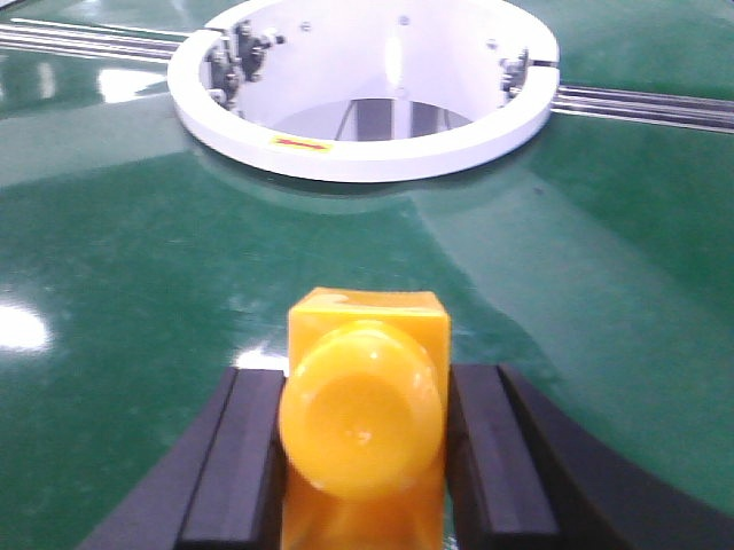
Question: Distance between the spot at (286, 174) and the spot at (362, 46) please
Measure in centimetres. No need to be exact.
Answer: 59 cm

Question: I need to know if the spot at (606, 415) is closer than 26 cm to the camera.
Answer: no

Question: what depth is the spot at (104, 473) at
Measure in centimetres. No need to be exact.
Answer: 42 cm

